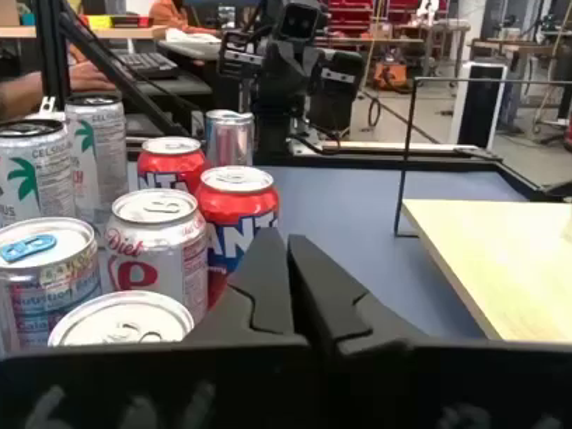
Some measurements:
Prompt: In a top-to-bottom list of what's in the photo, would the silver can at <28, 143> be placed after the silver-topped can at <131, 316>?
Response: no

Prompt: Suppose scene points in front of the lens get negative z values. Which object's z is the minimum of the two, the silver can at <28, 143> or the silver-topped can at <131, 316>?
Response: the silver can

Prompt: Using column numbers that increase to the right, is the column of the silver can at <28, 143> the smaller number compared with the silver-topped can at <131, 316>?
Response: yes

